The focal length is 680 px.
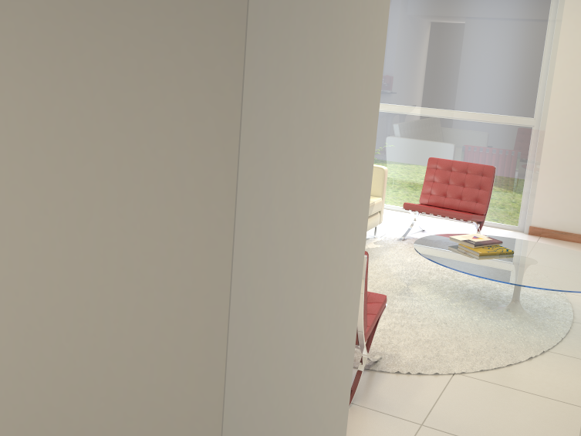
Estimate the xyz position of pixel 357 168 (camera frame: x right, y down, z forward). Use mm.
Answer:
(191, -141, 1951)

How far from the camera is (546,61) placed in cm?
735

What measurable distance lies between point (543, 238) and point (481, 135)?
52.1 inches

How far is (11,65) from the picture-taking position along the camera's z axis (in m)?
1.56

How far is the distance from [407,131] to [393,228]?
4.42 ft

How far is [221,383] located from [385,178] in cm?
554

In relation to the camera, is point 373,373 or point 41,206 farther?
point 373,373

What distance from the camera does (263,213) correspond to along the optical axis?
1467 mm

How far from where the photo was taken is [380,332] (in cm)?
455

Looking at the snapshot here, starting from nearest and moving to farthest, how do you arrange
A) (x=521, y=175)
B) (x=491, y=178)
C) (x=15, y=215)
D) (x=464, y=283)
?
1. (x=15, y=215)
2. (x=464, y=283)
3. (x=491, y=178)
4. (x=521, y=175)

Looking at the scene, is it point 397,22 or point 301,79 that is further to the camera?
point 397,22

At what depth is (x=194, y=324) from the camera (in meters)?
1.45

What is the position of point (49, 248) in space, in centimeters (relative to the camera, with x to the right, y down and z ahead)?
(-57, 7, 160)

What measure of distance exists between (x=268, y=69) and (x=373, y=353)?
3.07 metres

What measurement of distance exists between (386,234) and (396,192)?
4.33ft

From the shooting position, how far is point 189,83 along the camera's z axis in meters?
1.35

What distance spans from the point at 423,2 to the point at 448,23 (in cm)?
38

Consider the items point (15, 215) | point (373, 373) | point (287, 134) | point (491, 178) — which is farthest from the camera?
point (491, 178)

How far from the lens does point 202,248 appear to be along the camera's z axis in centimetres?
141

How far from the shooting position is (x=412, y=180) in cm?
825

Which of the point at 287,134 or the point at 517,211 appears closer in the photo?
the point at 287,134

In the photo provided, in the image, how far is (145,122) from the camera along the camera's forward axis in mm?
1417

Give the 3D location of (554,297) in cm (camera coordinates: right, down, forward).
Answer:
(211, 63, 555)
